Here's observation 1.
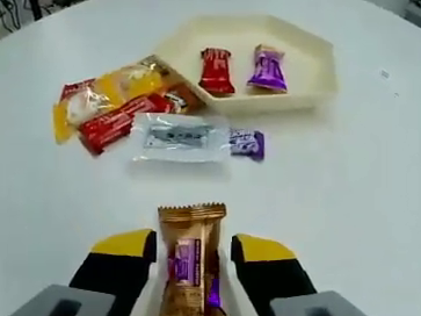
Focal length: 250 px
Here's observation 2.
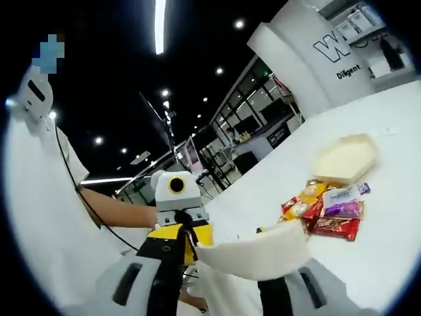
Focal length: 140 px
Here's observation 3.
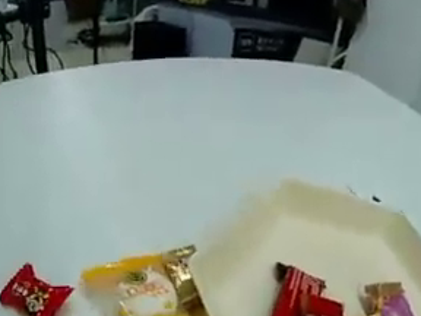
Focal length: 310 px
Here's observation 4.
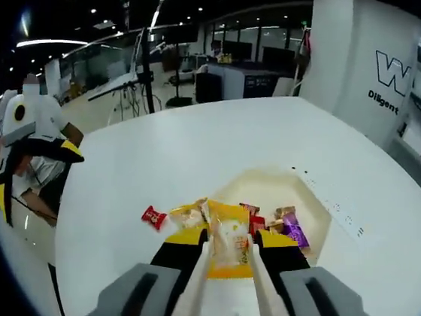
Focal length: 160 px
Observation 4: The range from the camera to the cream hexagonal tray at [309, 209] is 24.5 cm.
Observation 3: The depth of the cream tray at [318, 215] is 23.6 cm.
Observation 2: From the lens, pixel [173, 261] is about 6.2 cm away.
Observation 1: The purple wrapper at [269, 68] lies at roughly 23.3 cm from the camera.
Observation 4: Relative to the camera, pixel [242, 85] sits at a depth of 200.2 cm.
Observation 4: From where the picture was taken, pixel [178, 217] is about 26.2 cm away.
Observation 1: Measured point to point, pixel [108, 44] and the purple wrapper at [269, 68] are 24.7 cm apart.
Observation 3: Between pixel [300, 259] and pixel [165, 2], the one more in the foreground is pixel [300, 259].
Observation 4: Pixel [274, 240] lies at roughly 8.1 cm from the camera.
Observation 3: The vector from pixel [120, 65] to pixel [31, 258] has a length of 46.3 cm.
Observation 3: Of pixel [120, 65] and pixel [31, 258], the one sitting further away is pixel [120, 65].
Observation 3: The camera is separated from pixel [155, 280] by 15.9 cm.
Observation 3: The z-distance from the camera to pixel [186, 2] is 241.2 cm.
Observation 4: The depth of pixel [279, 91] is 214.5 cm.
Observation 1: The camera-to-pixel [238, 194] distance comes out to 17.3 cm.
